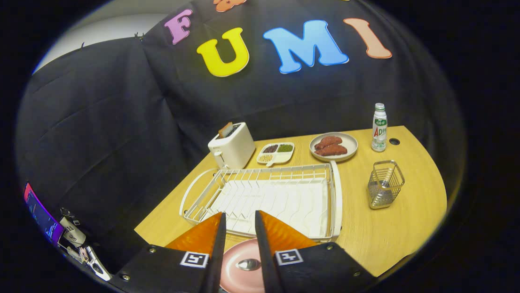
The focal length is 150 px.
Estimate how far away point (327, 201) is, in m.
0.343
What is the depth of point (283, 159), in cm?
62.0
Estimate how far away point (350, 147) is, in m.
0.520
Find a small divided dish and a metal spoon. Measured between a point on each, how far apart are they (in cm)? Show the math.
Small divided dish: pixel (279, 156), depth ≈ 65.0 cm
Metal spoon: pixel (249, 264), depth ≈ 22.6 cm
Gap in the image plane ≈ 27.7 cm
Depth gap = 65.0 - 22.6 = 42.4 cm
Distance = sqrt(gap in the image plane^2 + depth gap^2) = sqrt(27.7^2 + 42.4^2) = 50.6 cm
